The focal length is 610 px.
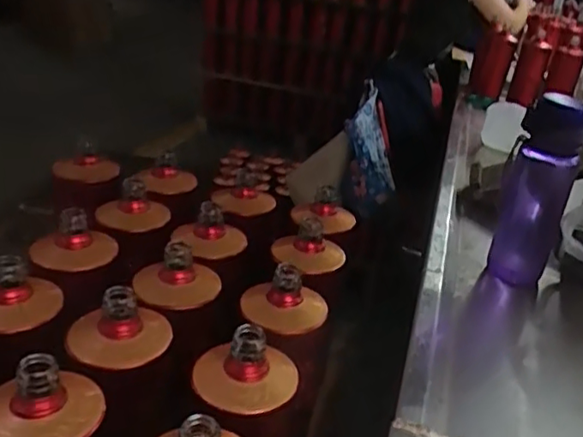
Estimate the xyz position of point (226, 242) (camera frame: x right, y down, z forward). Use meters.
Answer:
(-0.067, 0.025, 0.644)

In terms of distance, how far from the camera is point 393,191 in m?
1.418

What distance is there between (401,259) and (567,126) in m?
0.785

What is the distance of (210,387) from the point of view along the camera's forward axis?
0.459 metres

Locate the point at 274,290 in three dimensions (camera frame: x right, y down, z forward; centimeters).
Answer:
(-1.5, 6.5, 55.3)

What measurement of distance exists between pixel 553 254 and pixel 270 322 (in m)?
0.449

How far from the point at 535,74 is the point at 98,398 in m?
1.702

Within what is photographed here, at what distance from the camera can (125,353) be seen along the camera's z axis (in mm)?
475

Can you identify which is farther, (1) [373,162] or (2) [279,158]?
(2) [279,158]

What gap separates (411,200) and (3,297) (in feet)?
3.571

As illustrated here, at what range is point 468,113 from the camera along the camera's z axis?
61.13 inches

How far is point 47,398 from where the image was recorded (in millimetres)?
403

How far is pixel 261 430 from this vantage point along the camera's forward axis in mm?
454

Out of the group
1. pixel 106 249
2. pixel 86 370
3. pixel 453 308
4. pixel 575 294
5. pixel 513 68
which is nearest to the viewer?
pixel 86 370

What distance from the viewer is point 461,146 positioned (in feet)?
4.245

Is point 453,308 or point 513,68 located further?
point 513,68

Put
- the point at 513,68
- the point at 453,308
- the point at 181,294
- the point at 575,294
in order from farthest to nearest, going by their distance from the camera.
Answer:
the point at 513,68 > the point at 575,294 > the point at 453,308 > the point at 181,294

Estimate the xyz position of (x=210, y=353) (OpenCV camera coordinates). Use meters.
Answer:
(-0.064, 0.107, 0.491)

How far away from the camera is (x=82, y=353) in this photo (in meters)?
0.478

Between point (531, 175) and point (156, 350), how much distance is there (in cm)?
47.3

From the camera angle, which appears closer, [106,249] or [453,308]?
[106,249]

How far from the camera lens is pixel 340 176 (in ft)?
4.548

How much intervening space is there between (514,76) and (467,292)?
1.236m
